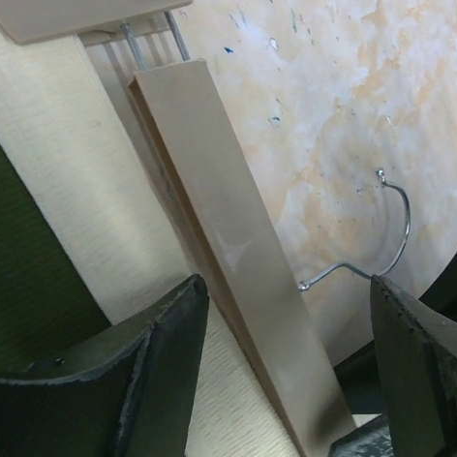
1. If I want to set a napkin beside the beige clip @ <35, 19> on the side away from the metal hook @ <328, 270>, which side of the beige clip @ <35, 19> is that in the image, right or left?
left
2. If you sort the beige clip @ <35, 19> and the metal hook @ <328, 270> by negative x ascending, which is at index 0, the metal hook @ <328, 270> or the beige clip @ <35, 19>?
the metal hook
